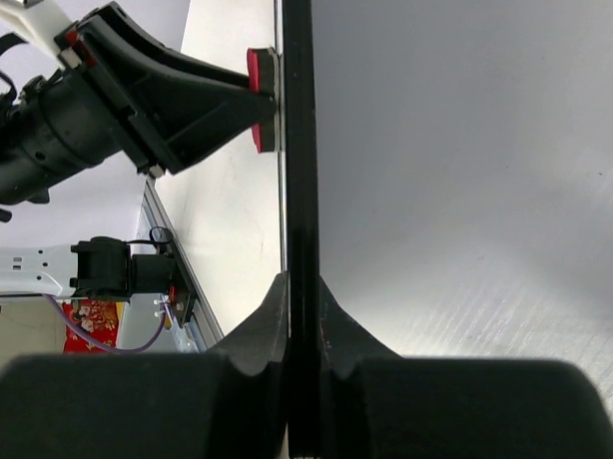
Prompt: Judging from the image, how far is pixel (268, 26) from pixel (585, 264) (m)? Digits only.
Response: 0.381

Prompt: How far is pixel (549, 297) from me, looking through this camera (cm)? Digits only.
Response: 17.5

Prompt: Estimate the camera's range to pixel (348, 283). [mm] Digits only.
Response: 288

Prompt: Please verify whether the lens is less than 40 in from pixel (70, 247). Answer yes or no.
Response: yes

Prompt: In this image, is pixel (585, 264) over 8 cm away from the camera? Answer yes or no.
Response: yes

